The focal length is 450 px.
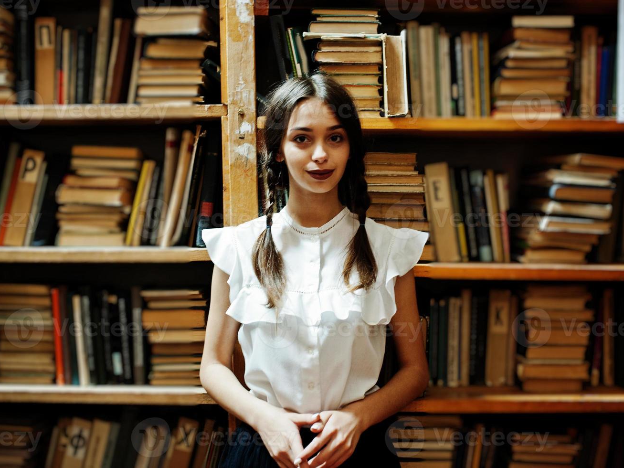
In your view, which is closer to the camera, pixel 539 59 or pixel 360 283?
pixel 360 283

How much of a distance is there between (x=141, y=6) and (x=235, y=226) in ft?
2.34

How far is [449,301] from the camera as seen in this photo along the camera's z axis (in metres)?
1.32

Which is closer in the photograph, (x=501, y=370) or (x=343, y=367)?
(x=343, y=367)

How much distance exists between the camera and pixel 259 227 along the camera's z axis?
1155mm

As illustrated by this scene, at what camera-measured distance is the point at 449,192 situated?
132cm

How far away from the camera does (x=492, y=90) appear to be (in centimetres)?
134

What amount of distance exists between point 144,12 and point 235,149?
49 centimetres

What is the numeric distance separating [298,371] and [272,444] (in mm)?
162

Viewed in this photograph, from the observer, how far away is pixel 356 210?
115 centimetres

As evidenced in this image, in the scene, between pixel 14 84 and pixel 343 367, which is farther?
pixel 14 84

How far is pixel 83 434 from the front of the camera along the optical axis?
1393 millimetres

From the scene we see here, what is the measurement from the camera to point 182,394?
1.29 m

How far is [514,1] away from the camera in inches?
53.0

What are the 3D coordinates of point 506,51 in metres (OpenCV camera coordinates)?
(0.55, -0.51, 1.27)

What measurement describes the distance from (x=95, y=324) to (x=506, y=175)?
130 cm

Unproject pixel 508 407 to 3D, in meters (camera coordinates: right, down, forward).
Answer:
(0.55, 0.48, 1.27)

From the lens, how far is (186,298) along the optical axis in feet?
4.38

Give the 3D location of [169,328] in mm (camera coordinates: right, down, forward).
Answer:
(-421, 280, 1340)

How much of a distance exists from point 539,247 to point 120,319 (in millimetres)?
1238

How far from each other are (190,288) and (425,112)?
86 centimetres
